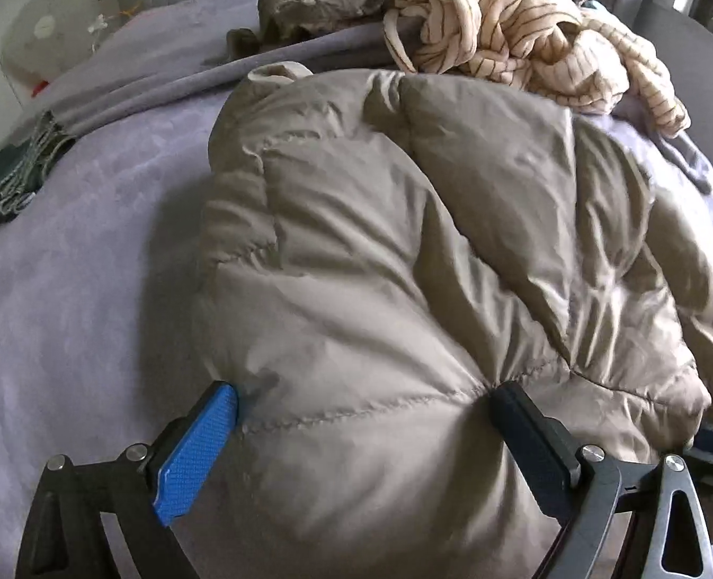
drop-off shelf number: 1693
If I'm looking through this camera, how far away is the point at 552,121? No need to be exact.
11 cm.
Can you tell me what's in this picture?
A gripper's two jaws reach toward a shiny quilted garment lying on a soft, purplish-grey surface, with a striped cloth bundled behind it.
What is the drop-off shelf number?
The drop-off shelf number is 1693.
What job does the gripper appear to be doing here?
Folding or handling clothing
How far into the scene is the beige puffer jacket at 414,274, counting from the camera? No need to be exact.
11 cm.
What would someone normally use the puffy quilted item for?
It is normally worn to keep warm in cold weather.
Does the gap between the lens and the point at 465,29 exceed 60 cm?
No.
What is the depth value of the spot at 529,37? No need to be exact.
30 cm.
